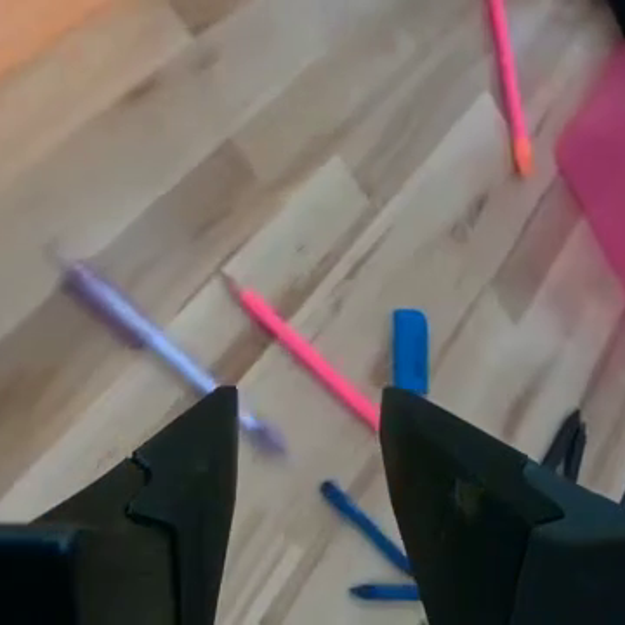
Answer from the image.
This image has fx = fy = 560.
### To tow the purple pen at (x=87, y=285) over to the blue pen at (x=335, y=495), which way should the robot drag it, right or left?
right

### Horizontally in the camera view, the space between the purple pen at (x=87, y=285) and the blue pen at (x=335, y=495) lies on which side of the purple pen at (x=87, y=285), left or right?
right

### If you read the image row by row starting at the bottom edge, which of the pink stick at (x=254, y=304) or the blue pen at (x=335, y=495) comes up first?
the blue pen

